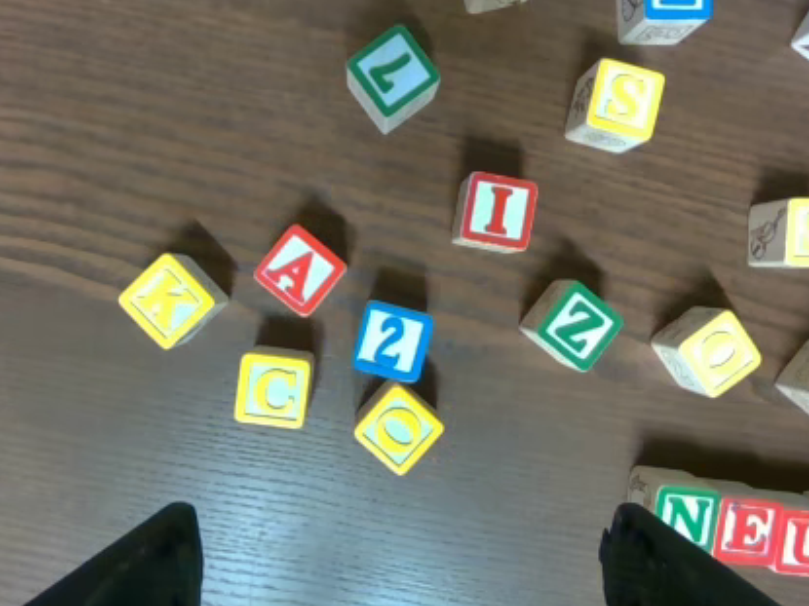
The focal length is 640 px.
- the blue-framed block located at x=383, y=367 real width: 1 inch
